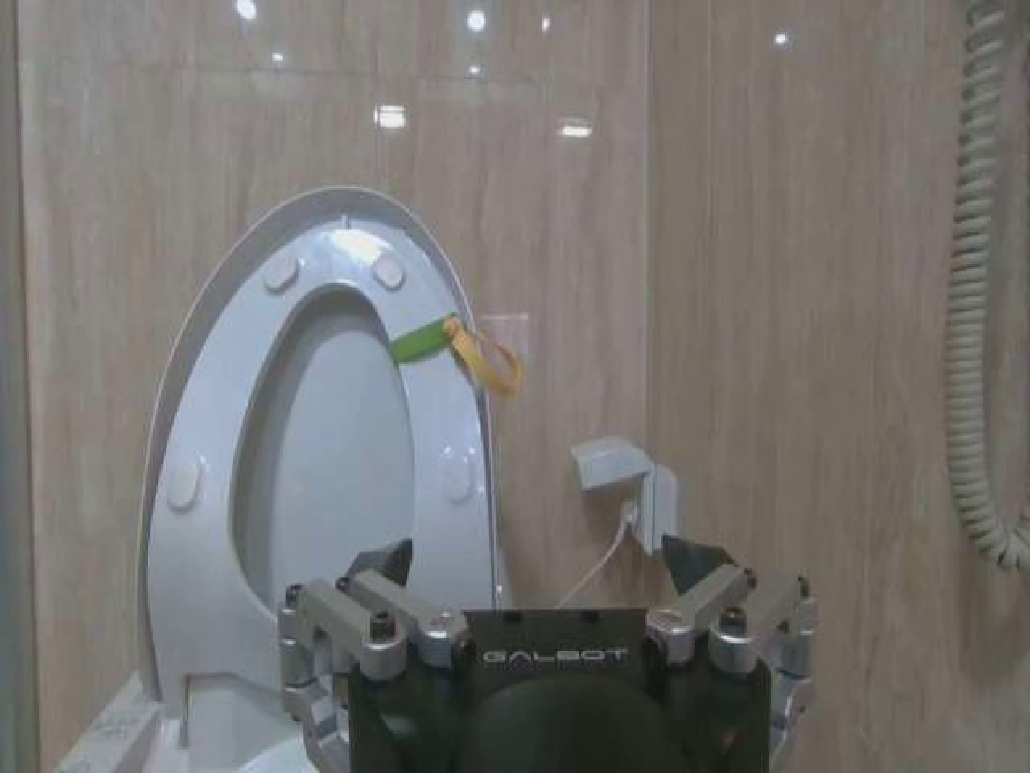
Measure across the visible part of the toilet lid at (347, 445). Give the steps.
True size ≈ 36.6 cm
Edges: (148, 457), (488, 437)
Apparent size = sqrt((488 - 148)^2 + (457 - 437)^2) = 341 px
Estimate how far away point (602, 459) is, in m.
0.856
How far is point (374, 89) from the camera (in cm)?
89.4
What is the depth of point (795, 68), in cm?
52.4
